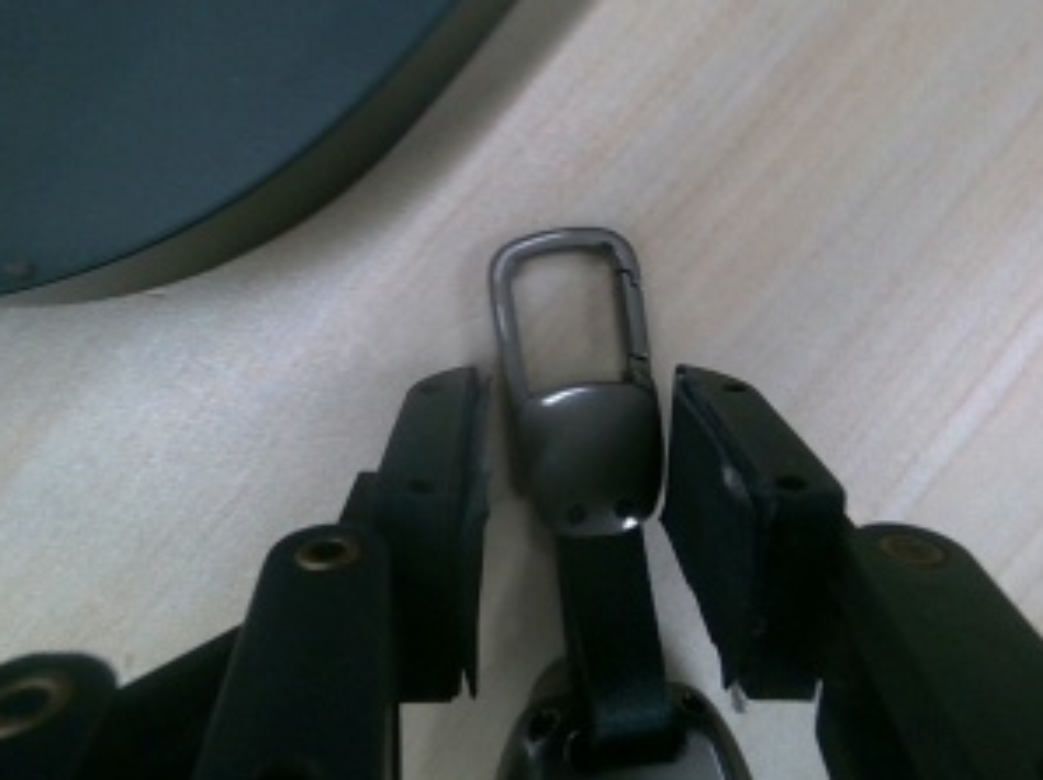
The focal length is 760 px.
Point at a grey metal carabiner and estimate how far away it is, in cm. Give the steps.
Position in the image: (589, 424)
Edges: (508, 392), (650, 373)
Size in pixels = √((650 − 508)² + (392 − 373)²) = 143 px
Physical size ≈ 1.8 cm
Distance from the camera = focal length × physical size / size in pixels = 760 × 1.8 / 143 = 9.6 cm
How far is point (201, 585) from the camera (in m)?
0.112
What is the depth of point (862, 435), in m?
0.118
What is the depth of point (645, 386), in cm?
9.0
